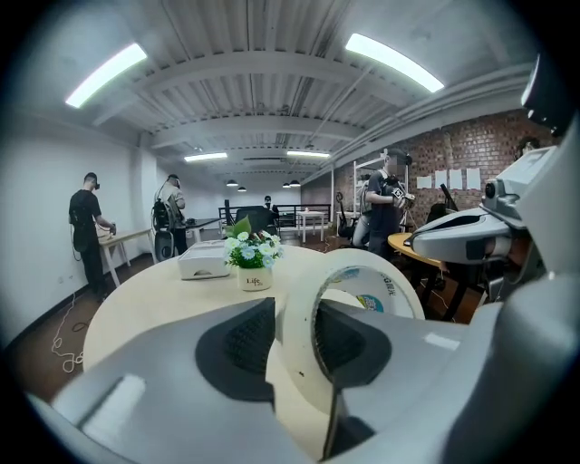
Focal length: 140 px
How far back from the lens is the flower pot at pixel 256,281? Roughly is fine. The flower pot at pixel 256,281 is at a depth of 0.4 m.
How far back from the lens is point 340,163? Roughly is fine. Point 340,163 is at a depth of 4.3 m.
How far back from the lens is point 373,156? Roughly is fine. Point 373,156 is at a depth of 2.8 m.
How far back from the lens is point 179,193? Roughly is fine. Point 179,193 is at a depth of 1.5 m.
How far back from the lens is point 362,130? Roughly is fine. Point 362,130 is at a depth of 2.7 m.
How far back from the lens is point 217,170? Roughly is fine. Point 217,170 is at a depth of 4.7 m.
